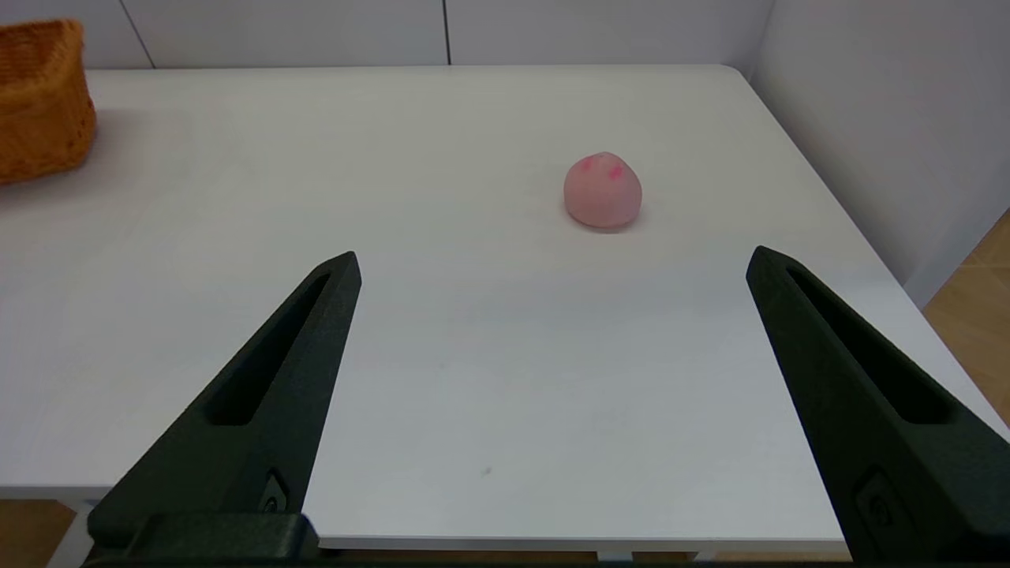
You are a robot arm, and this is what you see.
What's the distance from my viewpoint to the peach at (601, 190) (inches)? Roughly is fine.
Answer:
The camera is 15 in from the peach at (601, 190).
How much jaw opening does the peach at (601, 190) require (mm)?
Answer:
roughly 60 mm
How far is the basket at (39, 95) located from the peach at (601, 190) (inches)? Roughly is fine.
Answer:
They're about 18 in apart.
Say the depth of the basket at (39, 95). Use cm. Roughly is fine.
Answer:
Close to 42 cm.
